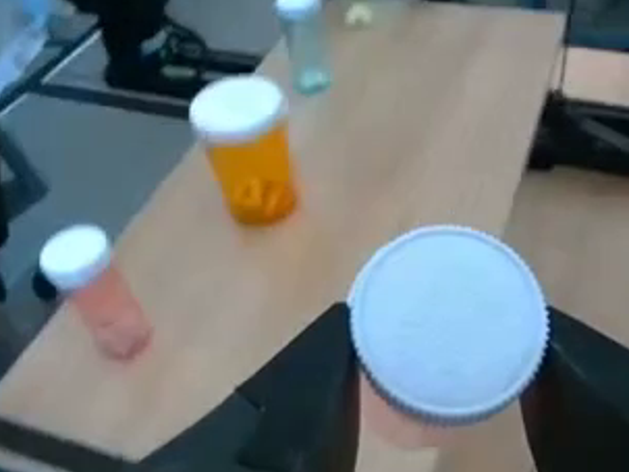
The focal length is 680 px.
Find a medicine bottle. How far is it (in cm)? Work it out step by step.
Location: (447, 325)
Edge pixels: (437, 227), (462, 425)
Apparent size = sqrt((462 - 437)**2 + (425 - 227)**2) = 200 px
Actual size ~ 2.6 cm
Depth = focal length * actual size / apparent size = 680 * 2.6 / 200 = 8.8 cm
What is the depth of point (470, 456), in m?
0.408
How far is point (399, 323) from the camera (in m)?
0.086
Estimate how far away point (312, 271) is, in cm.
33.0
